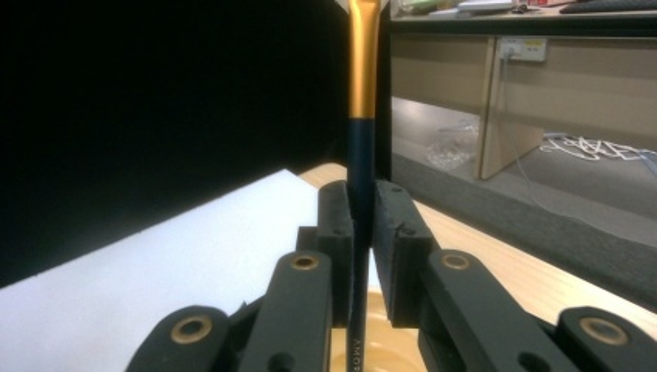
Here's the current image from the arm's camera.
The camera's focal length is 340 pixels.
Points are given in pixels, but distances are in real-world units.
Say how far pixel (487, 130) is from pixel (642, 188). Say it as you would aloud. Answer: seventy-three centimetres
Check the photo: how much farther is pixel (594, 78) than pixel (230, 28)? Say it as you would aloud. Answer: sixty-four centimetres
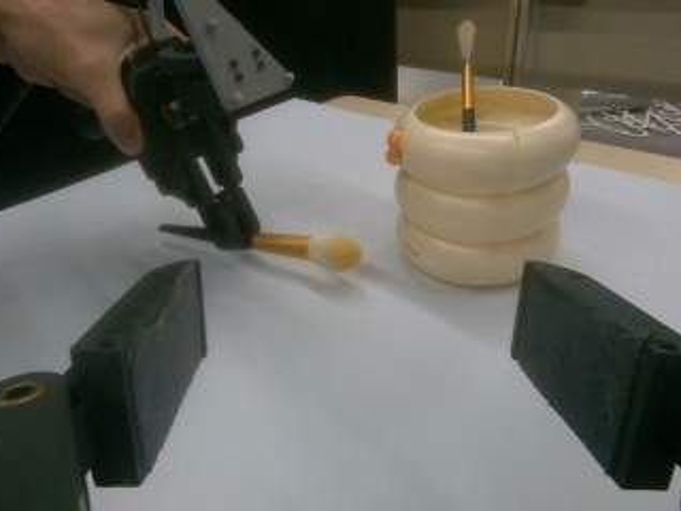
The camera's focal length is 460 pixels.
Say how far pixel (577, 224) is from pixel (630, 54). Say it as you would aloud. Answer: one hundred thirty-one centimetres
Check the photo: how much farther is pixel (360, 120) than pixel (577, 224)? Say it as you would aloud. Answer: twenty-one centimetres
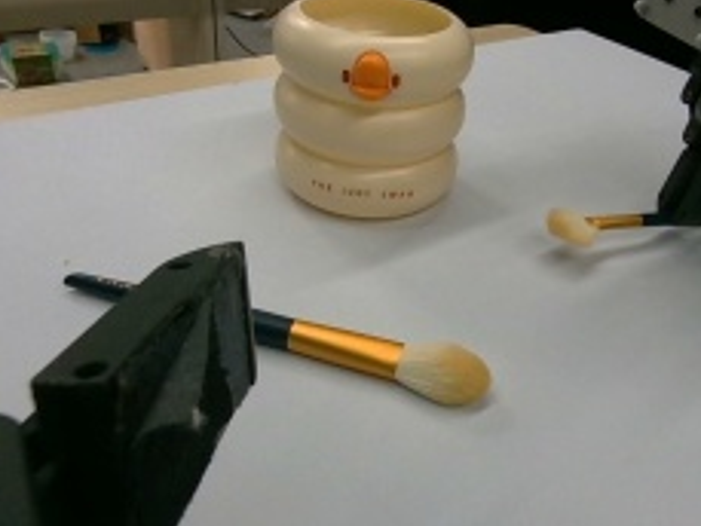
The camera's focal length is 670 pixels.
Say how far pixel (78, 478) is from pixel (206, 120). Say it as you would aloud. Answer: forty centimetres
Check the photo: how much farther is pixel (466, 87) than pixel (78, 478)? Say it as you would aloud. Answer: forty-six centimetres
